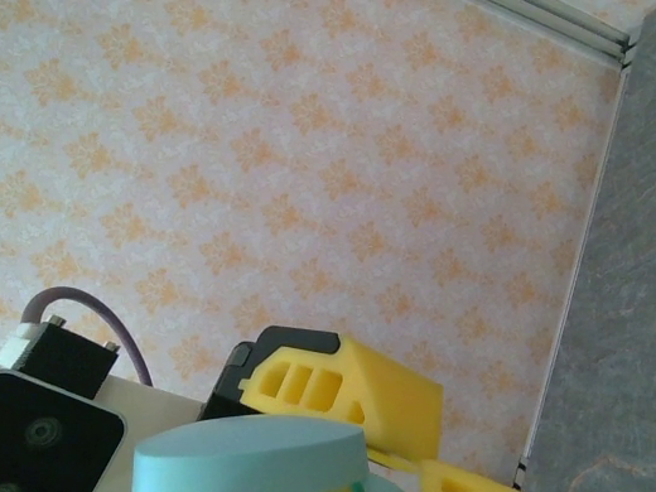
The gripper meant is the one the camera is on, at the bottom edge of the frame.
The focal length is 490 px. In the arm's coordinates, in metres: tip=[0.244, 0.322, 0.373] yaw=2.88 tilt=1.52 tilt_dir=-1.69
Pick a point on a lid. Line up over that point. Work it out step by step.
Lid: pixel (251, 461)
Spot straight below the gripper: (390, 484)
Gap right in the picture: about 0.014 m (measured parallel to the ground, though from here the point appears left of the landing spot)
Gap up in the picture: about -0.012 m (measured parallel to the ground, though from here the point appears above the landing spot)
Picture right, in the arm's axes = (cos(yaw), sin(yaw)) = (cos(2.88), sin(2.88)) = (-0.966, 0.259)
Picture up, in the arm's axes = (-sin(yaw), cos(yaw)) = (-0.259, -0.966)
Move = gap right * picture right + gap up * picture up = 0.014 * (-0.966, 0.259) + (-0.012) * (-0.259, -0.966) = (-0.010, 0.015) m
New position = tip + move = (0.244, 0.322) + (-0.010, 0.015) = (0.234, 0.337) m
Distance to move = sqrt((-0.010)^2 + 0.015^2) = 0.018 m
Lined up already (within 0.02 m)? 0.018 < 0.02, so yes
